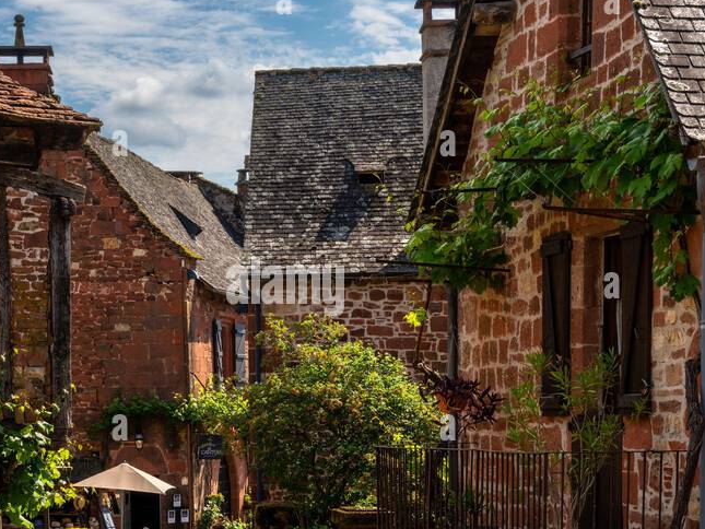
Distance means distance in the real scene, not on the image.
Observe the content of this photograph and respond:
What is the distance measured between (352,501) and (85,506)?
9.45 metres

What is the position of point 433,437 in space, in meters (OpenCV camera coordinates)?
(1.15, 2.46, 19.84)

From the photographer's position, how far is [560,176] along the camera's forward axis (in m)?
10.9

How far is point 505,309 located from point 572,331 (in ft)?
5.35

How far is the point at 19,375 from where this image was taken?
26.7 m

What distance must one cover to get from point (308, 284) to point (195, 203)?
46.3ft

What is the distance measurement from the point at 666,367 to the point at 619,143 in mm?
1657

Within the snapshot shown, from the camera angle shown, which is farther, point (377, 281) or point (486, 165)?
point (377, 281)

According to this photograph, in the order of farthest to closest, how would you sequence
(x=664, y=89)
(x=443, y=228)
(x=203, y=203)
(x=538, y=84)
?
1. (x=203, y=203)
2. (x=443, y=228)
3. (x=538, y=84)
4. (x=664, y=89)

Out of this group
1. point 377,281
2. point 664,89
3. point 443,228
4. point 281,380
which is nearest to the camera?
point 664,89

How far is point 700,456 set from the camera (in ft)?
31.8

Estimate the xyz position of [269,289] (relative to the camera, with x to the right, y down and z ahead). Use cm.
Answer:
(-159, 47, 2681)

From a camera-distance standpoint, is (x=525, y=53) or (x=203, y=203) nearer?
(x=525, y=53)

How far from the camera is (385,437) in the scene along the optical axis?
1988cm

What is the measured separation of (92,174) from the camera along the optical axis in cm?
2840

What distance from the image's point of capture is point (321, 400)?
1996 cm

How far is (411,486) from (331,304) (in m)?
13.8

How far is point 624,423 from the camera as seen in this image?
10837mm

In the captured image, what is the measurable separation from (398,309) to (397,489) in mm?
13181

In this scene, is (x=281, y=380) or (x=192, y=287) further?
(x=192, y=287)

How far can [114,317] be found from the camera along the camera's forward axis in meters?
28.5

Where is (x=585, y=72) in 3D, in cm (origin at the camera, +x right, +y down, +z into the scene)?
(194, -160, 1193)

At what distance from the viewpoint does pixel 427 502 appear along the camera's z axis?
38.3 ft
